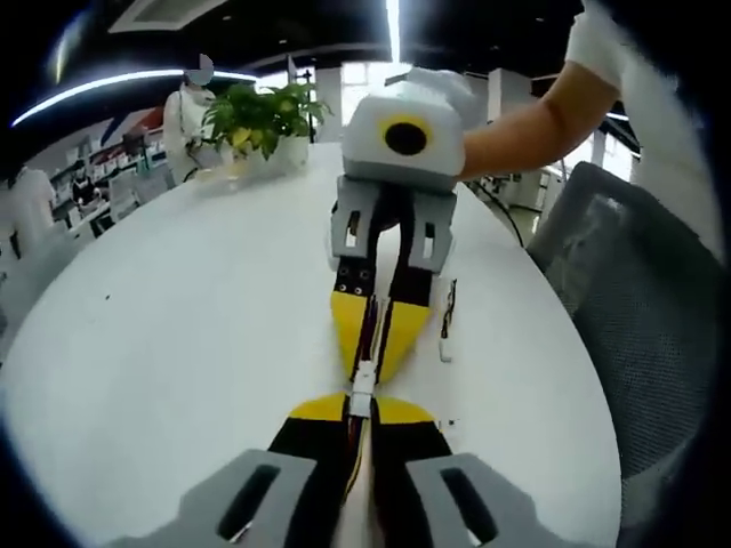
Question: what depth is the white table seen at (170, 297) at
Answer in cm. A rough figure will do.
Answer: around 21 cm

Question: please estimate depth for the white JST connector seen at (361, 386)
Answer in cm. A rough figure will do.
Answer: around 12 cm

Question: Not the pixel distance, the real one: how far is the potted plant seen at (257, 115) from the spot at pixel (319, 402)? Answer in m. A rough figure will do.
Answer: around 0.67 m

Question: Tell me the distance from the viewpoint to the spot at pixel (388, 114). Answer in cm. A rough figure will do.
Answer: around 10 cm

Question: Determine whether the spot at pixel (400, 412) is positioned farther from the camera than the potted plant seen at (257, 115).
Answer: no

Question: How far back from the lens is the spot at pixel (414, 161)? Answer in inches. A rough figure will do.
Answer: around 5 in

